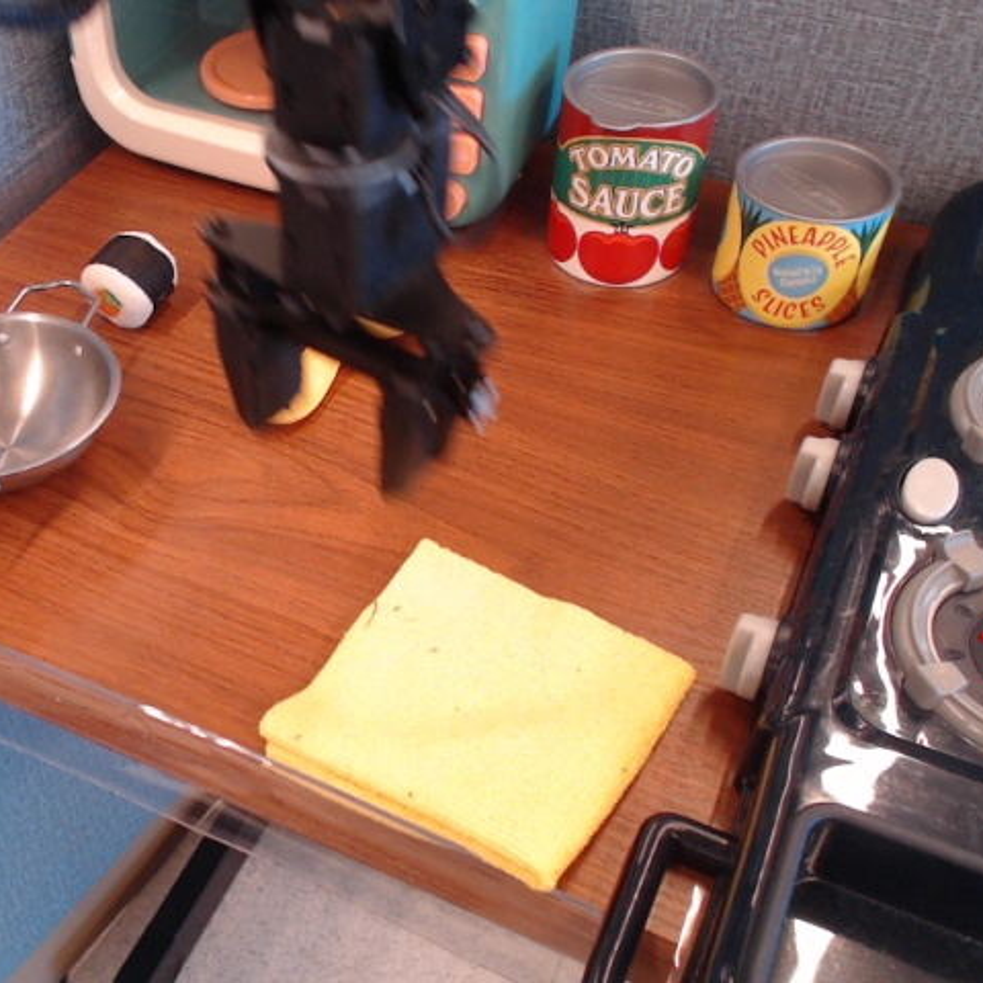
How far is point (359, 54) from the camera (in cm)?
29.3
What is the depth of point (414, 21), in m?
0.29
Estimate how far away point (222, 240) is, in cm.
36.8
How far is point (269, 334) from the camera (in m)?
0.39
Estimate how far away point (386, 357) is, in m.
0.36
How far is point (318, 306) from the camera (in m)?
0.35
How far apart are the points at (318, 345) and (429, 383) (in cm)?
4.4
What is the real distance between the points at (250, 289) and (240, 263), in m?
0.01
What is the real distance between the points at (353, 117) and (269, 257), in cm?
6.6
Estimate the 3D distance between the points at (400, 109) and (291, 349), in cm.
10.8
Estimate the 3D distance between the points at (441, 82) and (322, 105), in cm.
3.2
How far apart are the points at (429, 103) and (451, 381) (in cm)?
7.7
